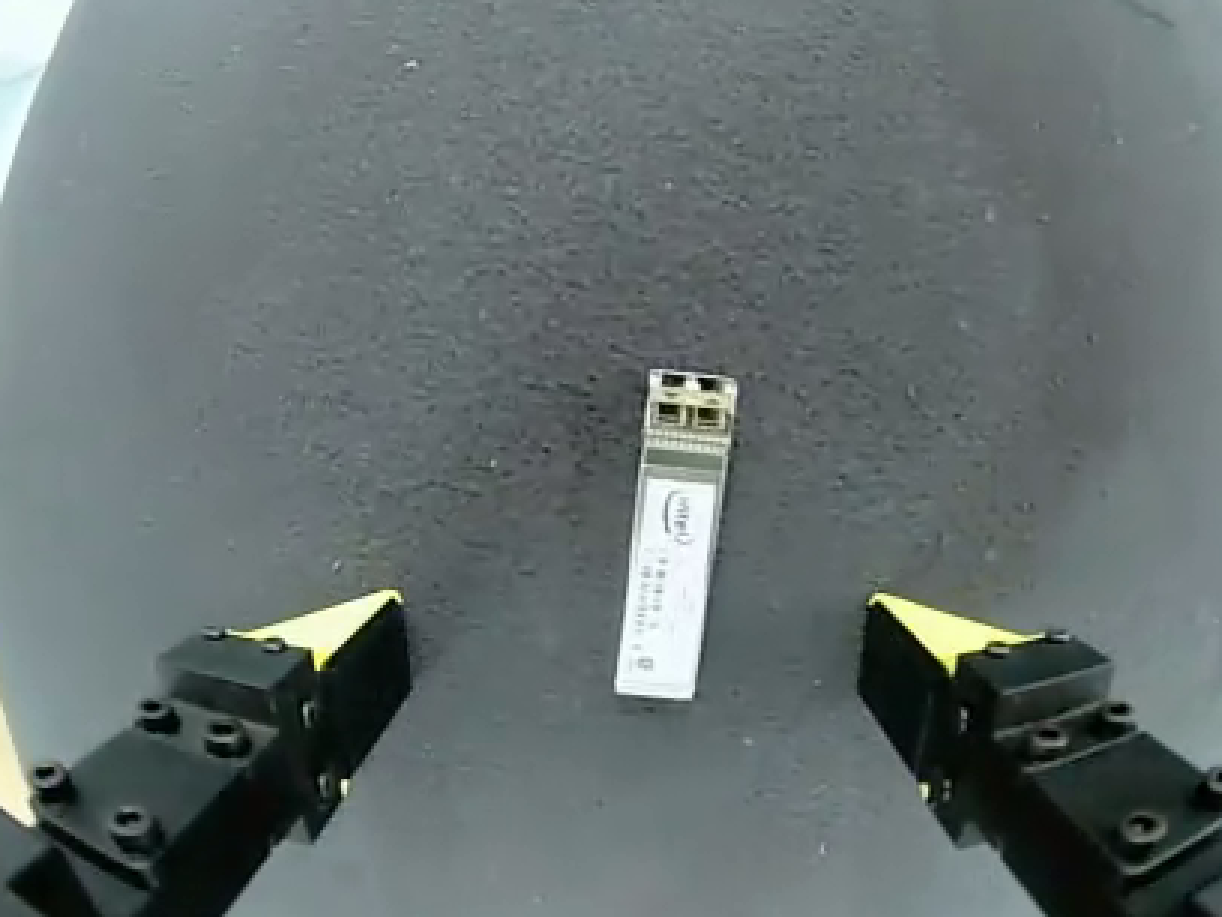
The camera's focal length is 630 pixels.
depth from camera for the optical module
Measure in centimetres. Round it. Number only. 10
